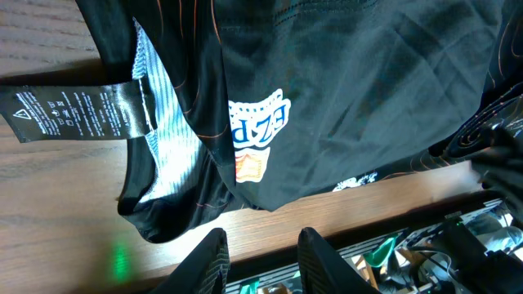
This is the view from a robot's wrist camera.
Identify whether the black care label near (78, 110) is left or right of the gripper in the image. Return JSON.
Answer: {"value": "left"}
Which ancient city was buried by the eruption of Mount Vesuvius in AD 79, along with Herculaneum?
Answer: Pompeii was buried along with Herculaneum in that eruption.
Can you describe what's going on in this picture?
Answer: A dark piece of clothing or fabric with visible stitching lies crumpled on a wooden surface, with a black printed tag sticking out on the left. Black gripper fingers reach in from the bottom edge. Some dark equipment with green-lit parts shows at the lower right.
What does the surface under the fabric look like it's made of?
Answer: It looks like wood.
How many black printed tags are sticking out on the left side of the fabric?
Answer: There is one black tag sticking out on the left.
